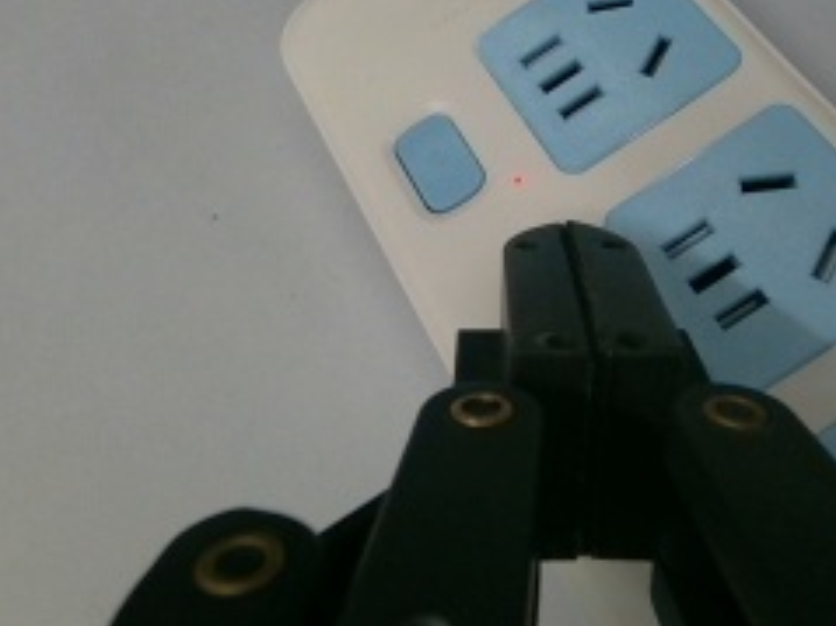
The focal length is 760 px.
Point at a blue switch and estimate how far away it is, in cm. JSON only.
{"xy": [438, 162], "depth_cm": 12.8}
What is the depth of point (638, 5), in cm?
12.7
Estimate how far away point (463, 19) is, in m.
0.137
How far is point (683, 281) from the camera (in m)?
0.109
